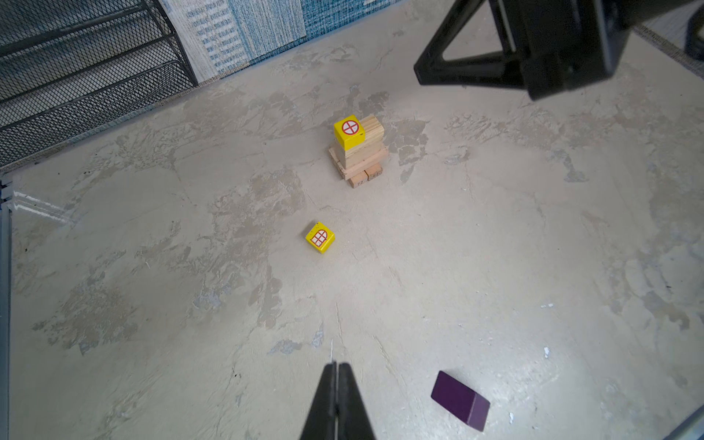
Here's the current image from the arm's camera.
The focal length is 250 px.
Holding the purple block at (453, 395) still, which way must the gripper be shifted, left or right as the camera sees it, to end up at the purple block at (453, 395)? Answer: right
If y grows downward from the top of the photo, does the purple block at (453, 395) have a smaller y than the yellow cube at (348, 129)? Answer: no
